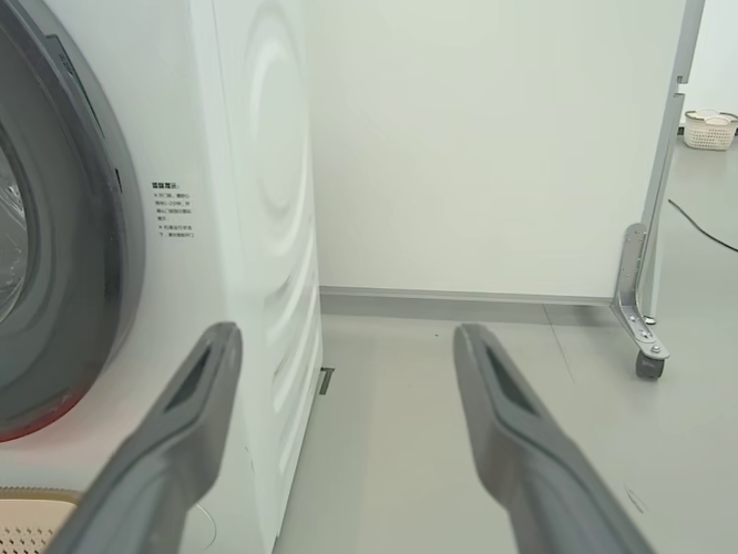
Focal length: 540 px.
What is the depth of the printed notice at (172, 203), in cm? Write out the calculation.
Actual size: about 4.1 cm
Opposite edges: (171, 181), (175, 237)
Size in pixels = sqrt((175 - 171)^2 + (237 - 181)^2) = 56 px
Distance = focal length * actual size / size in pixels = 540 * 4.1 / 56 = 39.5 cm
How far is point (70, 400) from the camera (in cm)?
45.5
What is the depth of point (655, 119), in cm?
82.9
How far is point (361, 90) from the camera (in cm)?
89.4
